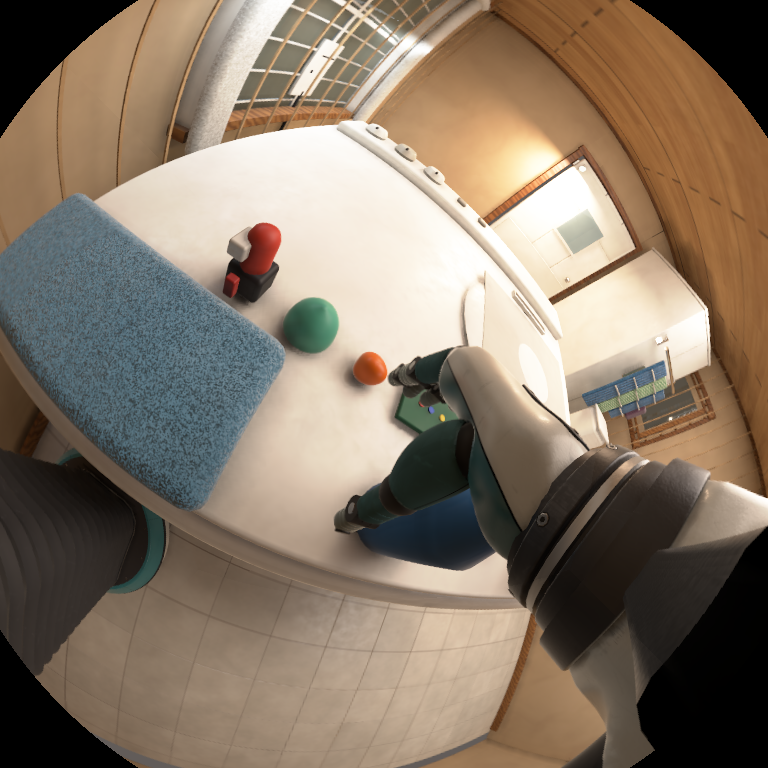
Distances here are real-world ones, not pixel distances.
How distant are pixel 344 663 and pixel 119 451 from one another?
160.6 centimetres

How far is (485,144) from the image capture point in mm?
1756

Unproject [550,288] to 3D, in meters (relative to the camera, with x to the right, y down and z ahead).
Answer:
(1.902, -1.091, 2.612)

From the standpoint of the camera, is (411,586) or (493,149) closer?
(411,586)

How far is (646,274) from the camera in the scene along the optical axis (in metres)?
1.646

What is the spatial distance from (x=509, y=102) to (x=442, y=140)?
2.595 feet

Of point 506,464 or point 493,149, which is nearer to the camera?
point 506,464

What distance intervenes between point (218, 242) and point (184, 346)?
230 mm

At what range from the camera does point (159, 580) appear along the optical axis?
2.135 ft

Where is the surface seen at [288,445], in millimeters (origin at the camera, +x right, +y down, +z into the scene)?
(-117, 75, 318)

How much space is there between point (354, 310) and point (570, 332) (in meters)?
2.685

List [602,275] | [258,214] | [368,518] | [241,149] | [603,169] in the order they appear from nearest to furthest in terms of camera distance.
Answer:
[368,518] → [258,214] → [241,149] → [603,169] → [602,275]

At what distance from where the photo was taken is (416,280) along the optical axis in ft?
2.010

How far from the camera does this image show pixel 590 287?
2.287m

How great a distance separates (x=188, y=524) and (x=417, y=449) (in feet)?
1.047

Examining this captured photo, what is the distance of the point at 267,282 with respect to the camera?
0.326 metres

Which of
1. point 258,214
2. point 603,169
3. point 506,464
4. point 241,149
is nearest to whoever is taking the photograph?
point 506,464

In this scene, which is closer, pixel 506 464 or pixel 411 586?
pixel 506 464

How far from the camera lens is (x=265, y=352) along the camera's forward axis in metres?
0.278

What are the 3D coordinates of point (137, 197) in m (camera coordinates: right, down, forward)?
(-0.430, -0.325, 0.258)

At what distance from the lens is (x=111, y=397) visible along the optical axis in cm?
16.3

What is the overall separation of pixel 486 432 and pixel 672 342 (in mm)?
2713

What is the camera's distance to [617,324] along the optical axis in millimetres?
1808
